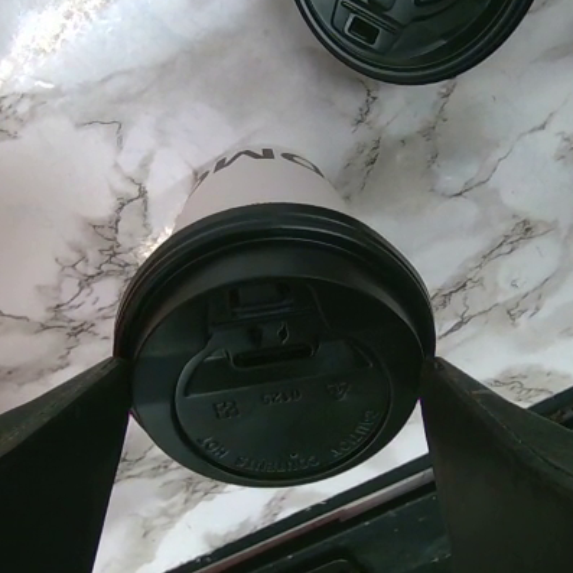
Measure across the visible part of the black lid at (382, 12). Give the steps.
True size ≈ 8.0 cm
Edges: (302, 12), (526, 12)
Apparent size = 526 - 302 = 224 px
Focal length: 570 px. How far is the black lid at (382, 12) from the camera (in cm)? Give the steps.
Depth = focal length × true size / apparent size = 570 × 8.0 / 224 = 20.4 cm
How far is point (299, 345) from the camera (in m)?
0.140
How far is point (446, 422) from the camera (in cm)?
12.2
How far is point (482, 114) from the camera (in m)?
0.238
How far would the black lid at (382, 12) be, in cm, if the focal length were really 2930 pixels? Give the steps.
Depth = focal length × true size / apparent size = 2930 × 8.0 / 224 = 104.6 cm
